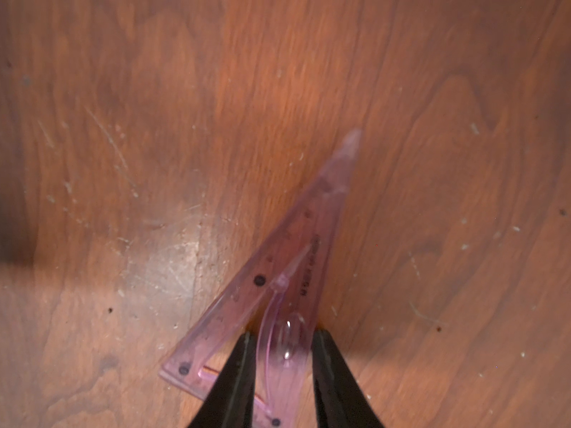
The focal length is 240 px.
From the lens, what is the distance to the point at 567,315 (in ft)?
0.304

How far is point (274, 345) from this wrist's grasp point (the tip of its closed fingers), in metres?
0.006

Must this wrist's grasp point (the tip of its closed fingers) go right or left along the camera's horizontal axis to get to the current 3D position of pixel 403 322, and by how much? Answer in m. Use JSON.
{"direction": "right", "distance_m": 0.044}

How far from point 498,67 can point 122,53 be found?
4.32 inches

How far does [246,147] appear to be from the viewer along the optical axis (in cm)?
7.6

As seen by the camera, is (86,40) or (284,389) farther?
(284,389)

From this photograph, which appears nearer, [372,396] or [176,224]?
[176,224]

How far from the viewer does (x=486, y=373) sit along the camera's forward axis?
101mm

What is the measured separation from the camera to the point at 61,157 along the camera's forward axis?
77mm

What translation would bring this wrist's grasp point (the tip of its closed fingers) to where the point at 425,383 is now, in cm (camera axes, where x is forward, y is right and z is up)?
(0.7, 5.8, -1.8)

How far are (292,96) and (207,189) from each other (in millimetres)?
38

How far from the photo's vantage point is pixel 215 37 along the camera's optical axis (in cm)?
6.8

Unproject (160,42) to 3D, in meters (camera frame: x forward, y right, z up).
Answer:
(0.068, -0.036, 0.046)

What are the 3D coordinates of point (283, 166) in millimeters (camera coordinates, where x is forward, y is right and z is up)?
(78, -1, 14)

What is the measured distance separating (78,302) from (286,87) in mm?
105

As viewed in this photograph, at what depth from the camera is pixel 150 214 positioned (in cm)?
8.2

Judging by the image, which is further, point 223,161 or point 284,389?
point 284,389

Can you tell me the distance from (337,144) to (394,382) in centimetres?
9.6

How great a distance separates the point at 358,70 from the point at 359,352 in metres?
0.097

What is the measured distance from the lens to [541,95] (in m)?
0.071

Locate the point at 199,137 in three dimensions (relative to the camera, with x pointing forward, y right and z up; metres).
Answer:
(0.075, -0.027, 0.022)

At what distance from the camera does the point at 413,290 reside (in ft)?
0.295

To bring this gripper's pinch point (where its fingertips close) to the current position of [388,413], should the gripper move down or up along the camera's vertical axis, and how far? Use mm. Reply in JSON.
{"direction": "down", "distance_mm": 33}

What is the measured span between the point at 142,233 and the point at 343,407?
79 millimetres

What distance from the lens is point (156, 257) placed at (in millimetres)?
87
